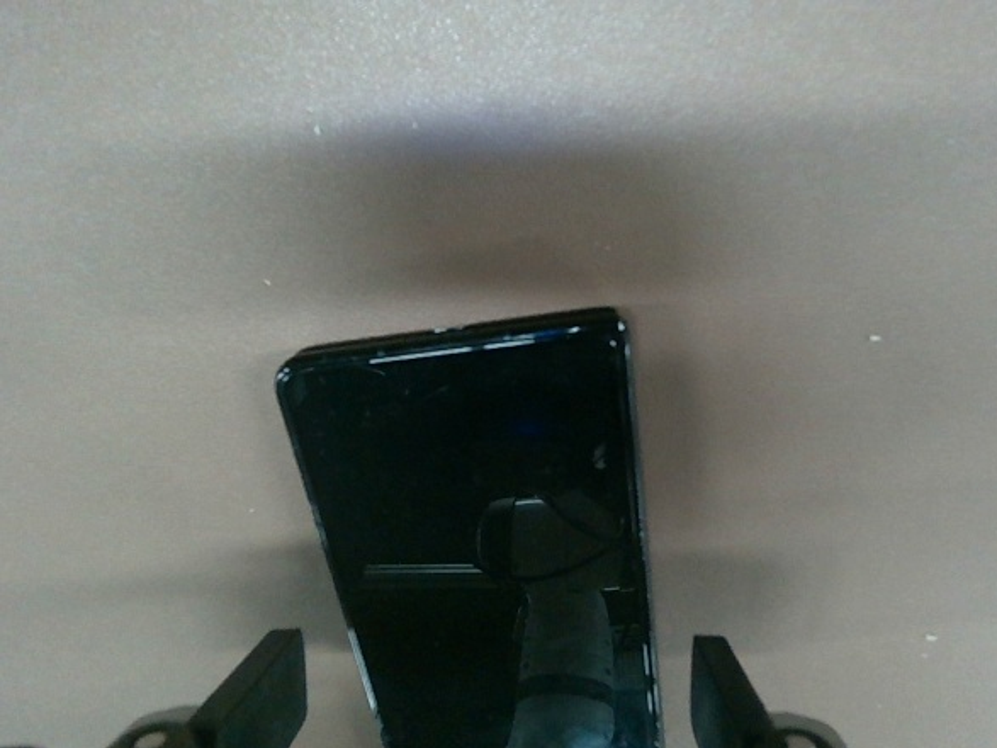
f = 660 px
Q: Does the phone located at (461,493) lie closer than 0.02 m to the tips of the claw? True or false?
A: false
